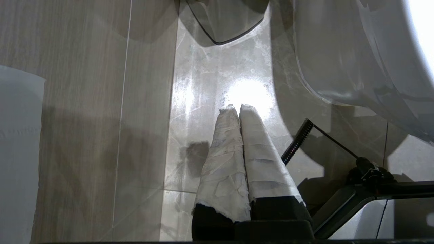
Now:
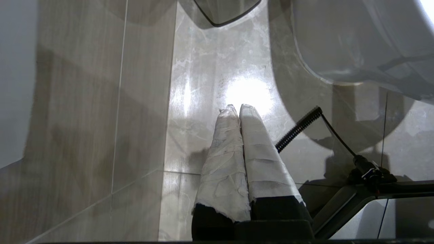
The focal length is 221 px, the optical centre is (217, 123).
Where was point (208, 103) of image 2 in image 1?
[208, 122]
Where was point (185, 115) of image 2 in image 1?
[185, 134]
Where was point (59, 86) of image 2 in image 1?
[60, 138]
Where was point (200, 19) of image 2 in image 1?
[201, 36]
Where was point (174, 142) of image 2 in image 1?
[174, 161]
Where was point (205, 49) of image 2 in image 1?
[207, 68]
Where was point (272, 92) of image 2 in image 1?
[273, 112]
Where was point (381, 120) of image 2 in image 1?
[382, 141]
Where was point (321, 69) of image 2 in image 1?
[323, 90]
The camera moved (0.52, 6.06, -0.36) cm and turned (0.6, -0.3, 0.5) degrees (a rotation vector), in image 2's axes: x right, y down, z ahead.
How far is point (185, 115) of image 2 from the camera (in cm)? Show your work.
Same point in image 1: (185, 134)
Lens distortion: small
Corrected for the turn = (185, 134) rotated by (-0.6, 0.3, -0.5) degrees = (186, 137)
Shift in y = 137 - 115 = 22 px
Pixels from centre = 137 - 123 = 14 px
Depth = (focal length * move down - pixels from centre * move ahead) / shift = (221 * 6.06 - 14 * (-0.36)) / 22 = (1339.26 - (-5.04)) / 22 = 1344.3 / 22 = 61.1 cm
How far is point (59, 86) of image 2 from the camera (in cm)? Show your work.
Same point in image 1: (60, 138)
Lens distortion: small
Corrected for the turn = (60, 138) rotated by (-0.6, 0.3, -0.5) degrees = (62, 142)
Shift in y = 142 - 86 = 56 px
Pixels from centre = 142 - 123 = 19 px
Depth = (focal length * move down - pixels from centre * move ahead) / shift = (221 * 6.06 - 19 * (-0.36)) / 56 = (1339.26 - (-6.84)) / 56 = 1346.1 / 56 = 24.0 cm
